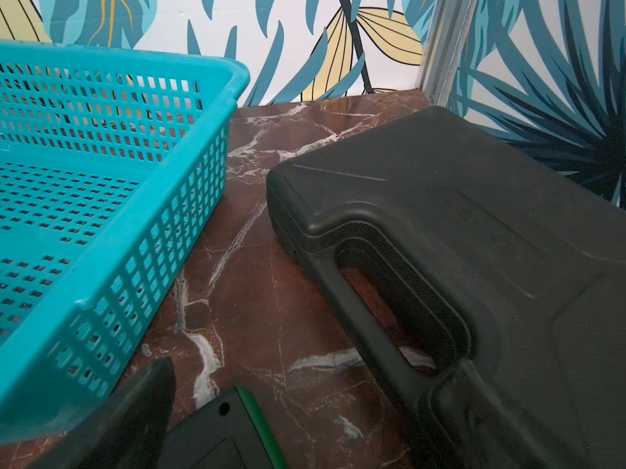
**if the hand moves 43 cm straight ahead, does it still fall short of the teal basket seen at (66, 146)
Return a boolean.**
false

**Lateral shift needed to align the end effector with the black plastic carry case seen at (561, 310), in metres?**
0.121 m to the right

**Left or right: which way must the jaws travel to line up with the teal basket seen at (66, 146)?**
left

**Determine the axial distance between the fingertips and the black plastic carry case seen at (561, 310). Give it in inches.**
1.6 in

